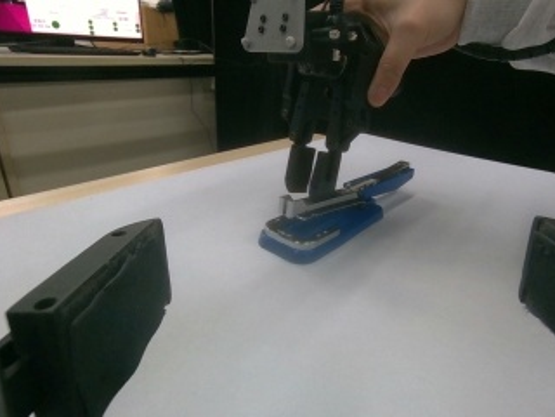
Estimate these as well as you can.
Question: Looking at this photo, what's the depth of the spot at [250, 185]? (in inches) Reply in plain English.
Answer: Along the camera's viewing axis, the spot at [250, 185] is 17.7 in out.

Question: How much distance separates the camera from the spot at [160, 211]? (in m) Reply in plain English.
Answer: The depth of the spot at [160, 211] is 0.374 m.

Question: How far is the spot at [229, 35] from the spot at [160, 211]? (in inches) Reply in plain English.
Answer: Taking depth into account, the spot at [229, 35] and the spot at [160, 211] are 53.8 in apart.

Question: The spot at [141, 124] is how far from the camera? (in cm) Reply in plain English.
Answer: In this image, the depth of the spot at [141, 124] is roughly 164.9 cm.

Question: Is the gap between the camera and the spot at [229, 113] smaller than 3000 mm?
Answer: Yes.

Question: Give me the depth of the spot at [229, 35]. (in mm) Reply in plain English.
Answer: In camera coordinates, the spot at [229, 35] has a depth of 1543 mm.

